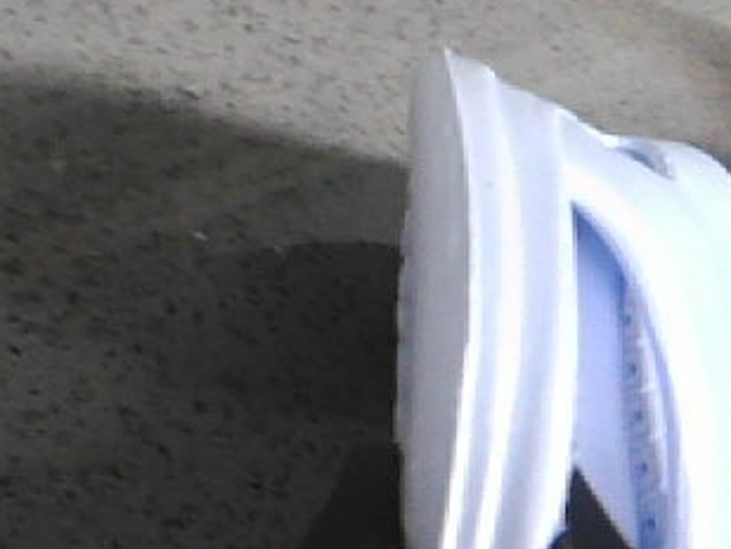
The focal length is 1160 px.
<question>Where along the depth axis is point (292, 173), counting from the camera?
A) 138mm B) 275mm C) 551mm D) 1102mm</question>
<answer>B) 275mm</answer>
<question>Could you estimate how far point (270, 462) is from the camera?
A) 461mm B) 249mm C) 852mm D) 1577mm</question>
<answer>B) 249mm</answer>
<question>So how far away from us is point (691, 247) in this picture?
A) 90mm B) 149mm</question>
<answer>B) 149mm</answer>
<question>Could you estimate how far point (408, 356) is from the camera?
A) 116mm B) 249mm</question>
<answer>A) 116mm</answer>
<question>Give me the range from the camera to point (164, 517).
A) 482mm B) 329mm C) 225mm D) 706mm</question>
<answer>C) 225mm</answer>
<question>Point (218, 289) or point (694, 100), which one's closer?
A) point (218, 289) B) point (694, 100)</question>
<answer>A) point (218, 289)</answer>
